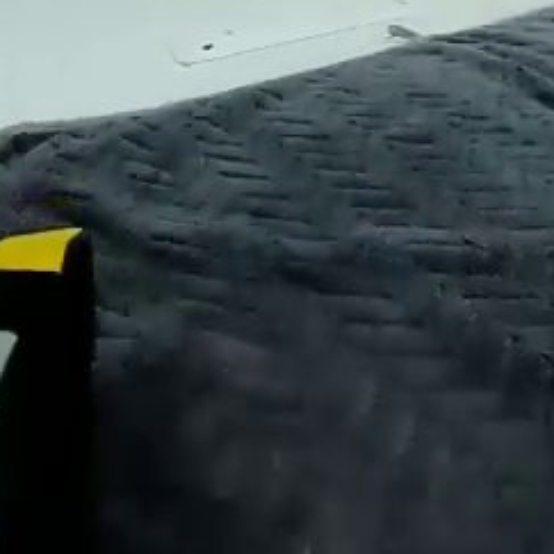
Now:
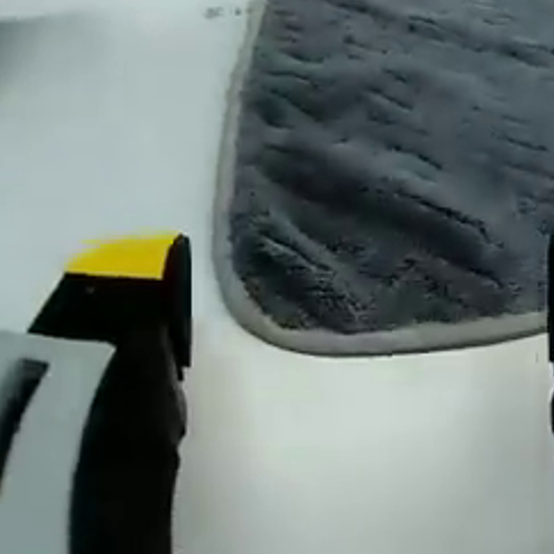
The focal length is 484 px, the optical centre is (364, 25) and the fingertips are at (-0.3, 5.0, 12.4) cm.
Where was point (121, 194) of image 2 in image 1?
out of view
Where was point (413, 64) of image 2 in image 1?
[162, 334]
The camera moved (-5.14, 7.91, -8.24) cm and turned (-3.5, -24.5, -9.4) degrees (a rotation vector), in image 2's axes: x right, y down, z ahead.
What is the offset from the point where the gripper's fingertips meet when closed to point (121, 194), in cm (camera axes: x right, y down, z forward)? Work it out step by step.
In image 1: out of view, so can't triangulate
Estimated depth ≈ 16.5 cm
Right of the camera ≈ -9.6 cm
Down from the camera ≈ 6.7 cm
Offset = (right, down, depth) - fingertips = (-9.6, 6.7, 16.5) - (-0.3, 5.0, 12.4) = (-9.3, 1.7, 4.1) cm
Would the fingertips close on that exact spot? no
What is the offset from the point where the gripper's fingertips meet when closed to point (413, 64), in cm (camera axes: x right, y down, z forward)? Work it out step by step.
In image 1: (162, 334)
Lens distortion: too large to triangulate
Estimated depth ≈ 25.7 cm
Right of the camera = (x - centre x) * depth / focal length = (413 - 364) * 25.7 / 484 = 2.6 cm
Down from the camera = (y - centre y) * depth / focal length = (64 - 25) * 25.7 / 484 = 2.1 cm
Offset = (right, down, depth) - fingertips = (2.6, 2.1, 25.7) - (-0.3, 5.0, 12.4) = (2.9, -2.9, 13.3) cm
Would the fingertips close on that exact spot? no
